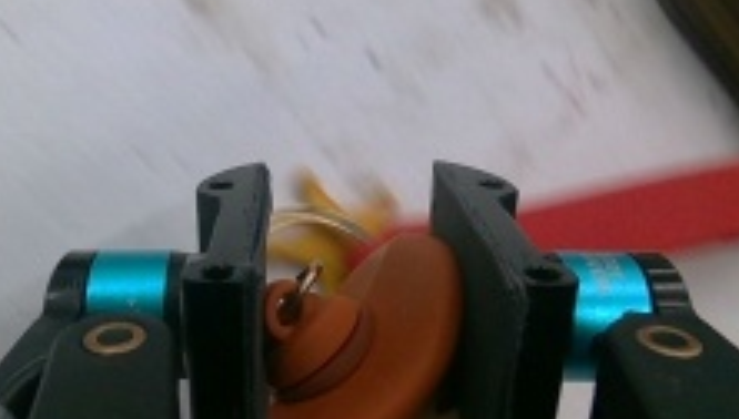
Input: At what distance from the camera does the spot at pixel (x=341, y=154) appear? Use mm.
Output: 147 mm
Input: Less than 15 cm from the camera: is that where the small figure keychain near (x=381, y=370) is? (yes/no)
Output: yes
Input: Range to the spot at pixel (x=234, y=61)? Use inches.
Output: 5.7 in
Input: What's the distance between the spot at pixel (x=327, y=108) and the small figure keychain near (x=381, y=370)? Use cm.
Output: 7.6 cm
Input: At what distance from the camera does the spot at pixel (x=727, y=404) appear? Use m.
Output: 0.069 m
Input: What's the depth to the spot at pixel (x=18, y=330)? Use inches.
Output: 4.3 in
